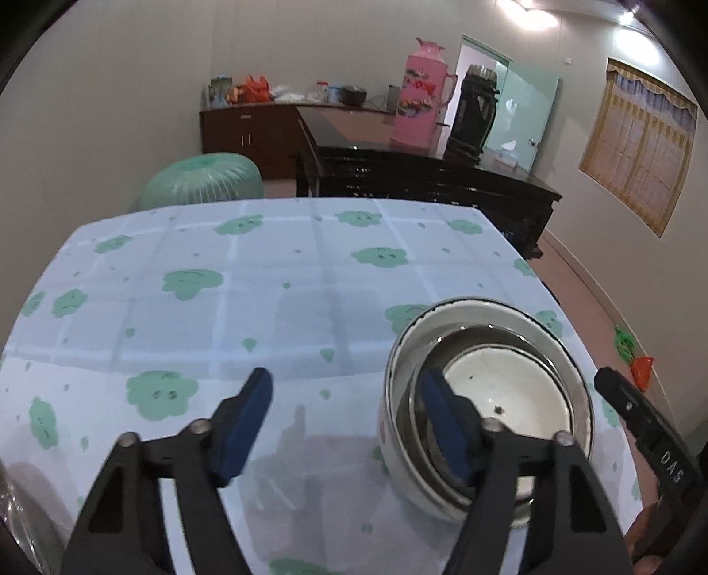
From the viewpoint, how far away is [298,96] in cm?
194.7

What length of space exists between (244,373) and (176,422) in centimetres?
6.8

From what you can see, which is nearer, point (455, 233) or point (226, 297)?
point (226, 297)

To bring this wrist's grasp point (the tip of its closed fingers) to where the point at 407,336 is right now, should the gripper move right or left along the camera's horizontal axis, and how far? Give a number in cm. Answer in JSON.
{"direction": "right", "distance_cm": 3.7}

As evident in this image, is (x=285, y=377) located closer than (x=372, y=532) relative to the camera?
No

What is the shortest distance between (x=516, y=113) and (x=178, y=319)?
368.4 cm

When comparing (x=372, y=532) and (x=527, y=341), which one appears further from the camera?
(x=527, y=341)

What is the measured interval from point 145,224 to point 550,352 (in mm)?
510

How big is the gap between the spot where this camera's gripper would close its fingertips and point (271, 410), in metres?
0.08

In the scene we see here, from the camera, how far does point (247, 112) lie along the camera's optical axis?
69.27 inches

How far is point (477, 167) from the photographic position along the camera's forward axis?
661 mm

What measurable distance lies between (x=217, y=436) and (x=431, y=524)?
6.10 inches

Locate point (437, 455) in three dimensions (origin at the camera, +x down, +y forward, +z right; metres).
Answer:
(0.075, 0.112, 0.045)

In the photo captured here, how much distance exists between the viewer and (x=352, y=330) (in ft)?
0.77

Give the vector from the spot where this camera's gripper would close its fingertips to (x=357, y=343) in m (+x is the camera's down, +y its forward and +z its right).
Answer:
(0.000, 0.094, 0.010)

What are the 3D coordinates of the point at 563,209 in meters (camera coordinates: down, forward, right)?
(-0.971, 2.026, 2.272)

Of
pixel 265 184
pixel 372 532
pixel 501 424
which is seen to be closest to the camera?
pixel 501 424

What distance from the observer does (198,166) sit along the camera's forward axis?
2.885ft

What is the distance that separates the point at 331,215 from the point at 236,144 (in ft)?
7.29

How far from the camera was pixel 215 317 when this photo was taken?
0.22m

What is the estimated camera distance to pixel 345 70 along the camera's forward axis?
189.3 centimetres

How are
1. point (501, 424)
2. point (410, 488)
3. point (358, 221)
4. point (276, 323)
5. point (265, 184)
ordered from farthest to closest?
point (265, 184) → point (358, 221) → point (276, 323) → point (410, 488) → point (501, 424)

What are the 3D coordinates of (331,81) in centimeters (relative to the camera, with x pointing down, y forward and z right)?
(-212.9, 195.3, -13.7)

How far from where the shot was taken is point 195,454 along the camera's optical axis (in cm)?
5.9

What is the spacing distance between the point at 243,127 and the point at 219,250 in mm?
2251

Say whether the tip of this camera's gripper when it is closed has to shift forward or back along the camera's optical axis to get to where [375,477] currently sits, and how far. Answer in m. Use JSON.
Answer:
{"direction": "forward", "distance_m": 0.022}

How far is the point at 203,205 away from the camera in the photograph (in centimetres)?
36.2
